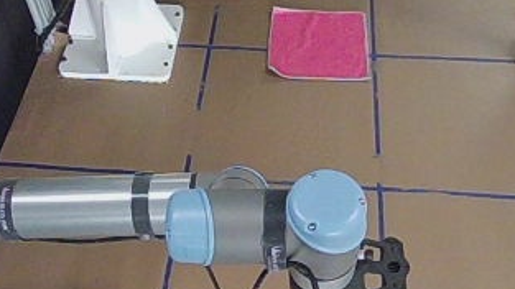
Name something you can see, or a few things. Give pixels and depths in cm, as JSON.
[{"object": "white pedestal column", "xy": [115, 30], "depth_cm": 136.2}]
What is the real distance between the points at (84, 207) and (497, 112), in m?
0.995
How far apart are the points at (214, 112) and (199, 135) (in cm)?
7.2
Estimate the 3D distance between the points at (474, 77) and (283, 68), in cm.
44.6
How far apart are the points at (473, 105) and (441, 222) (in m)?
0.334
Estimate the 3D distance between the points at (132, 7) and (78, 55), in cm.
19.2
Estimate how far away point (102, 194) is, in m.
0.711
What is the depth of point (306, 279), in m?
0.646
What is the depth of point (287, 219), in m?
0.573
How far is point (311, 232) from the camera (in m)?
0.554
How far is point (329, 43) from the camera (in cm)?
148.0
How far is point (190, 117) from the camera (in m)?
1.346
